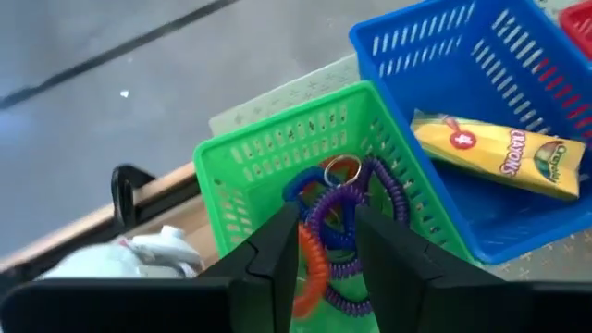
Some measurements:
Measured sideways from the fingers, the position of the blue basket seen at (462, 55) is 12 centimetres to the right.
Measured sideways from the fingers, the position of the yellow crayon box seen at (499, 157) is 11 centimetres to the right.
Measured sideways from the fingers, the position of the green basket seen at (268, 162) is 3 centimetres to the left.
